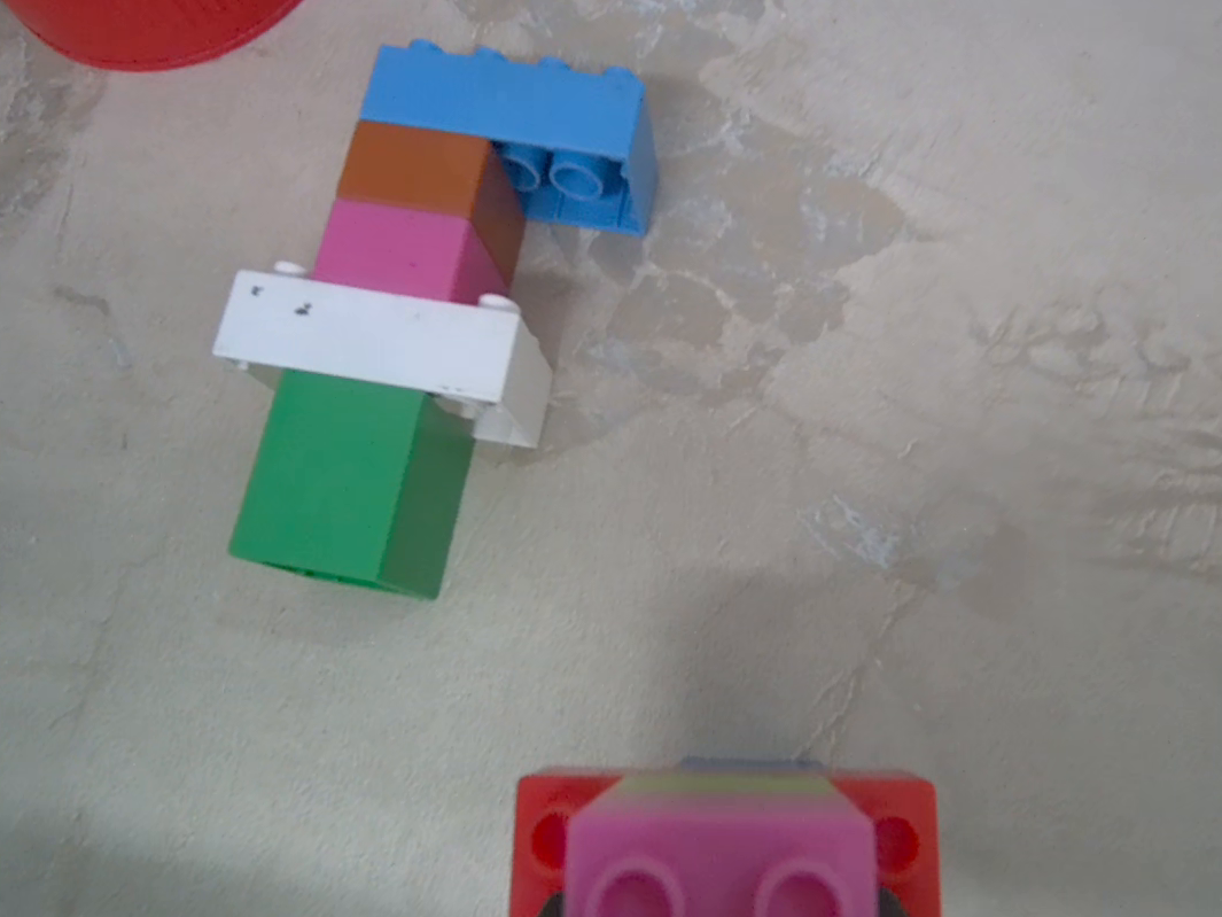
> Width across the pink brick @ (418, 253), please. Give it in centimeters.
1.9 cm.
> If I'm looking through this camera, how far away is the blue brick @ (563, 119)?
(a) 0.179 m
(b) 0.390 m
(a) 0.179 m
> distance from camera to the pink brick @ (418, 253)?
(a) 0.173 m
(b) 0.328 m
(a) 0.173 m
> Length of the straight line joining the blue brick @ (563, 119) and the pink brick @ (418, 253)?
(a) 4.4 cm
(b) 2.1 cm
(a) 4.4 cm
